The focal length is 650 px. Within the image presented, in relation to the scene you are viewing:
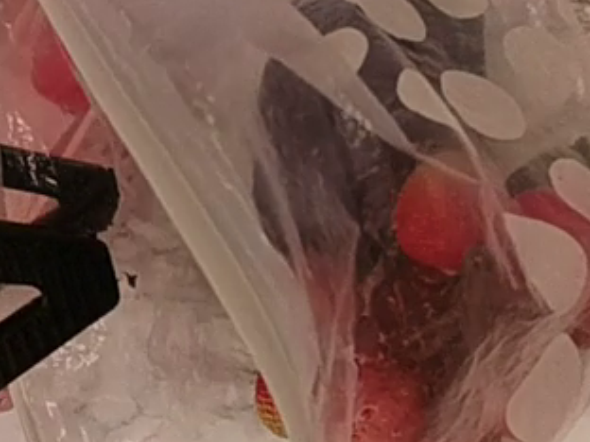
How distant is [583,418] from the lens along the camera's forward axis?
275mm

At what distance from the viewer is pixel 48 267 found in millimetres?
120

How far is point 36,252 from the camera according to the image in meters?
0.12

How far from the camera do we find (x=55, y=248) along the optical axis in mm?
120

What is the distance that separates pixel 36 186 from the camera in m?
0.16

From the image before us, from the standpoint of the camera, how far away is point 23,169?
0.525 ft
